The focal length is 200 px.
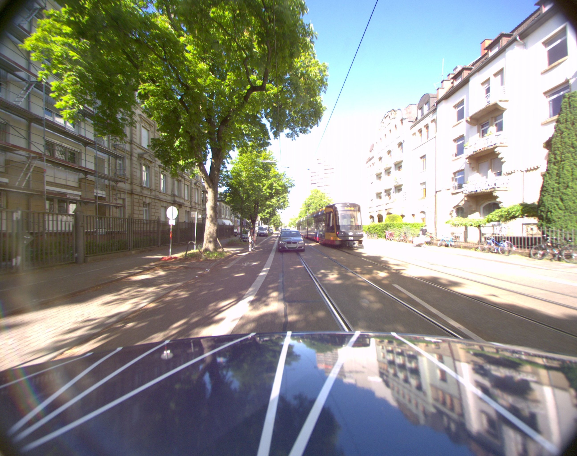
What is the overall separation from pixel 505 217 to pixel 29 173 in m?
26.7

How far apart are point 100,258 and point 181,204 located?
1969 centimetres

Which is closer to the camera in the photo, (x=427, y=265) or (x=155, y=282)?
(x=155, y=282)

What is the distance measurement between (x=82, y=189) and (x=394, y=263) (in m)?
20.3

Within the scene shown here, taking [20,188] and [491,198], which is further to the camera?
[491,198]

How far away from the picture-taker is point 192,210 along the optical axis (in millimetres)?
31181

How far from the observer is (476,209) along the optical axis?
18.4 meters

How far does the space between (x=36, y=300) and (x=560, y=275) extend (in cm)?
1552

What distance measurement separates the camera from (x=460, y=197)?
20577mm

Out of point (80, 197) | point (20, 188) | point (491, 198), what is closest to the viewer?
point (20, 188)

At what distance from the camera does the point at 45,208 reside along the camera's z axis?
11.9m

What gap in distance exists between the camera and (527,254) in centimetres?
994

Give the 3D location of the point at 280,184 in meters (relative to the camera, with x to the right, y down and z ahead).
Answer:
(-1.13, -5.62, 25.12)

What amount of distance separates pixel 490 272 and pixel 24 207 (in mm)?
22143

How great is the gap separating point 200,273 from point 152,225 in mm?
7304

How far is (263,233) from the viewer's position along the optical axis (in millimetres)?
40116

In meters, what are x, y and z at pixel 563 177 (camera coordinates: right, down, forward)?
(12.12, -2.33, 8.98)

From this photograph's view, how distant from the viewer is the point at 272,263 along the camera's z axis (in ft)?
31.0

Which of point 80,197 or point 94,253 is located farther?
point 80,197

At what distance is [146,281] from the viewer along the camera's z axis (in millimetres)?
6673

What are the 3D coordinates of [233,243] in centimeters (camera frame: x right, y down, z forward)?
(-527, 127, 1918)

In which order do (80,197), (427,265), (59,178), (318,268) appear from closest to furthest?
(318,268) → (427,265) → (59,178) → (80,197)

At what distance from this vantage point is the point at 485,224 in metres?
15.5
